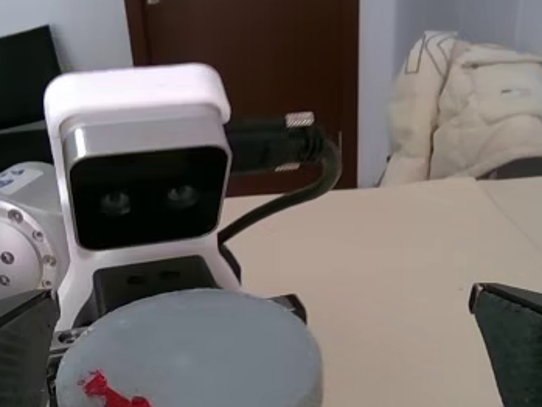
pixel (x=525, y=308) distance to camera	89 millimeters
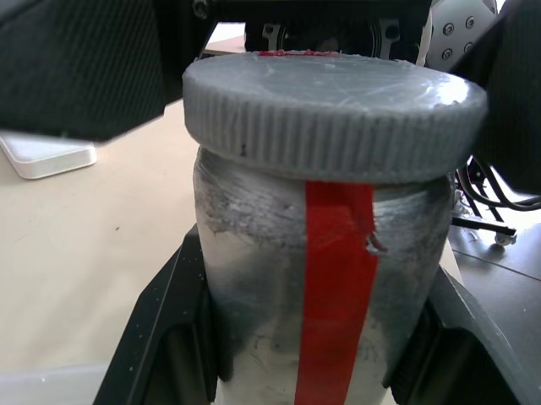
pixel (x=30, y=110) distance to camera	60 millimeters
